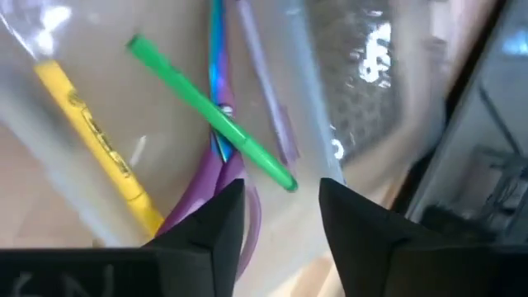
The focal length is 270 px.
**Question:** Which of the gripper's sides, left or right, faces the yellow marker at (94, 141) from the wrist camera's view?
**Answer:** left

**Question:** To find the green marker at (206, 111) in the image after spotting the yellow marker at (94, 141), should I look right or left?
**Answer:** right

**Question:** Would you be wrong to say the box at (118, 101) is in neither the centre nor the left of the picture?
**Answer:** yes

